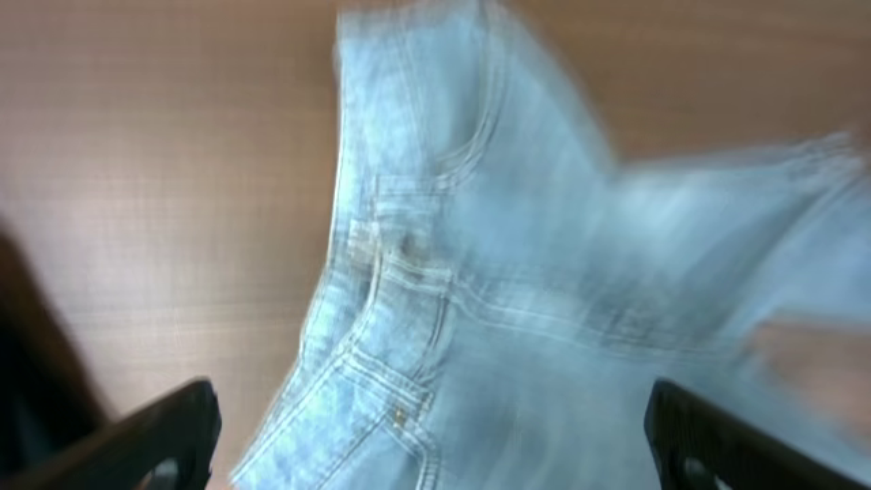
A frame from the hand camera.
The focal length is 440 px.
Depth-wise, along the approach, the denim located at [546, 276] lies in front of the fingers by 182 mm.
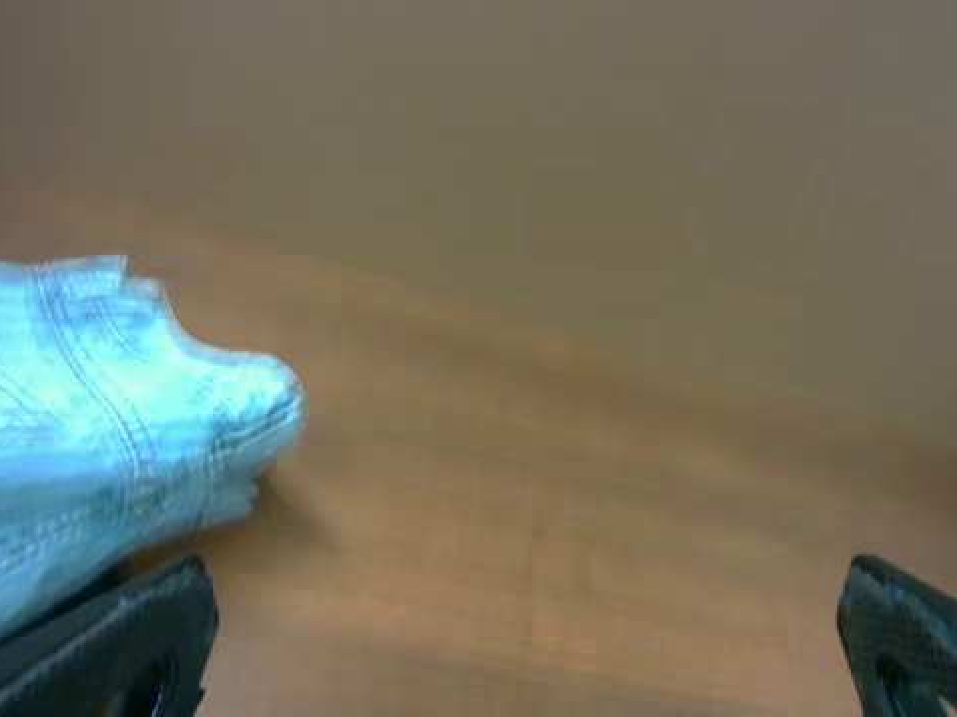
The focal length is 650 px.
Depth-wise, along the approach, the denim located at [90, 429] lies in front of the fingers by 145 mm.
